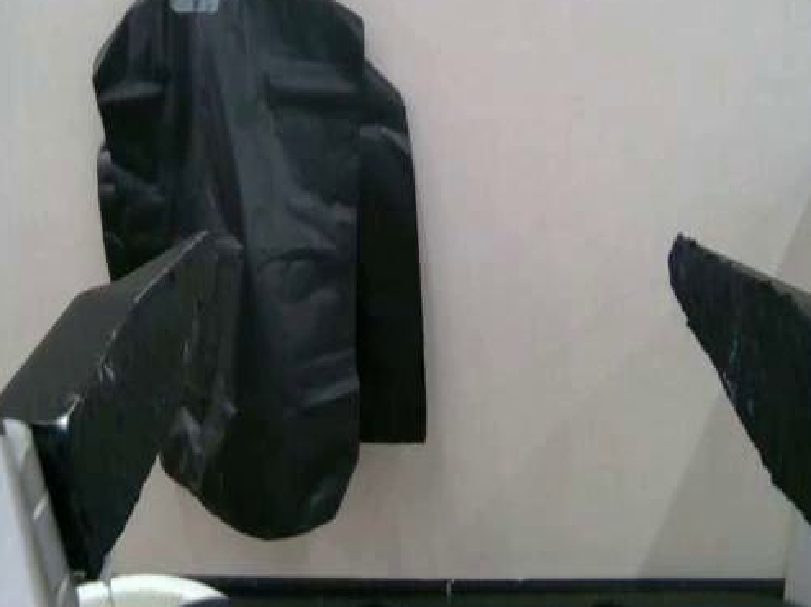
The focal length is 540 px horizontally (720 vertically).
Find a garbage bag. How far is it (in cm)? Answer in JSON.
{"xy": [254, 130], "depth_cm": 42.9}
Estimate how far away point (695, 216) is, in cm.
49.1
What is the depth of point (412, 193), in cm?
48.8
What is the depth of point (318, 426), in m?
0.456
